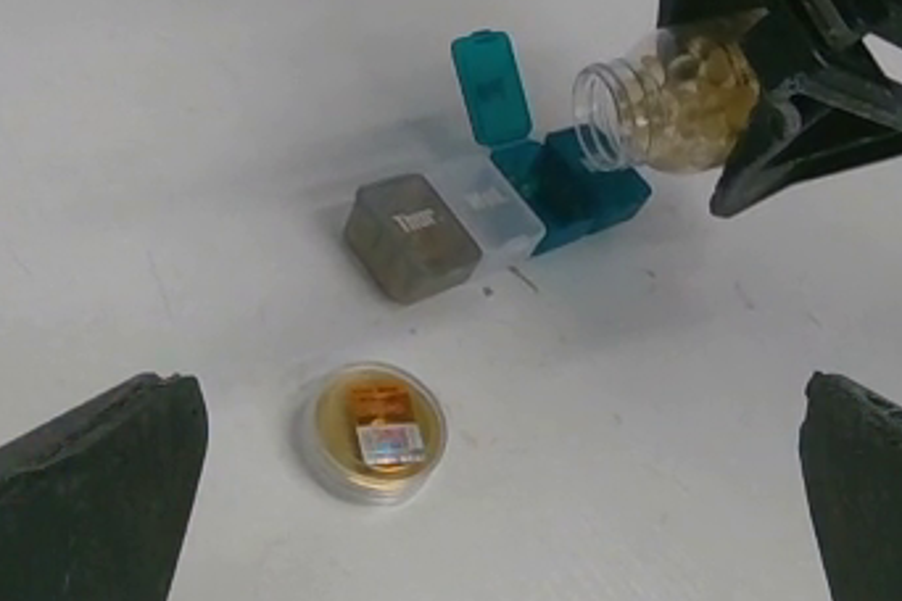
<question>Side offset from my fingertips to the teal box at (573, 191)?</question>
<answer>right by 2.6 cm</answer>
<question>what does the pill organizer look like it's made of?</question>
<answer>plastic, it seems</answer>
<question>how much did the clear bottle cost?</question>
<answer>can't tell from the photo</answer>
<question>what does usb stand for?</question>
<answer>universal serial bus</answer>
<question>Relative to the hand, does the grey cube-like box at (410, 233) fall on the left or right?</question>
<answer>left</answer>
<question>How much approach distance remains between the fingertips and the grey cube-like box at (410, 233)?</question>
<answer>~13.4 cm</answer>
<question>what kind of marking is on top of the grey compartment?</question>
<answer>white printed lettering</answer>
